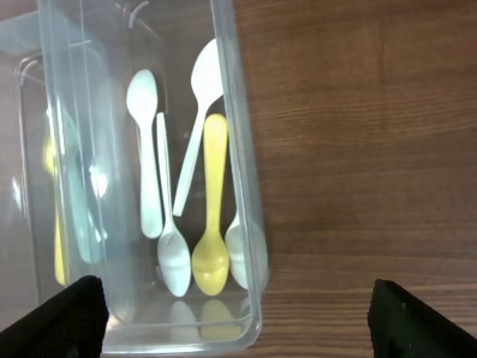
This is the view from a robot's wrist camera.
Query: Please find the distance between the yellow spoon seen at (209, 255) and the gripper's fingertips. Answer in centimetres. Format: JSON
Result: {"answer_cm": 25.2}
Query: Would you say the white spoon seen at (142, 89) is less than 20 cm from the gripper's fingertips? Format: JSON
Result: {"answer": false}
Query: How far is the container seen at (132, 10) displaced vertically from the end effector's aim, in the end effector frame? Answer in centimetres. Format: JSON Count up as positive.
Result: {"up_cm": 4.0}
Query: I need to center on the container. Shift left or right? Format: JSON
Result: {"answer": "left"}
